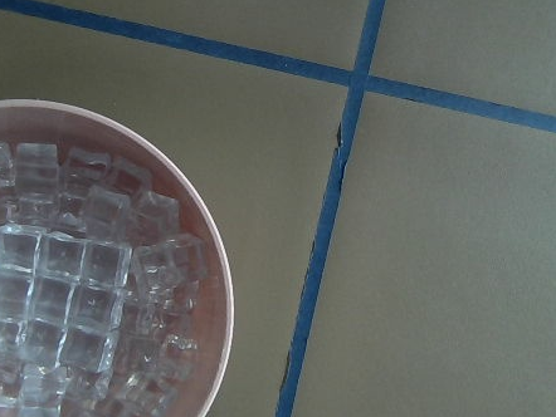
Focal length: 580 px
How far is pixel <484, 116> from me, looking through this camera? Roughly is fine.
15 in
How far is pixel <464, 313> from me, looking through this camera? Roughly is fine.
15 in
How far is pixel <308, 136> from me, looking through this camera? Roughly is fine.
15 in
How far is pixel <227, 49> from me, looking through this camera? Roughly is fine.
15 in
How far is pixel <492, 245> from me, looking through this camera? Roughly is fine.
15 in
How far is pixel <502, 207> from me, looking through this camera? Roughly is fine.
15 in
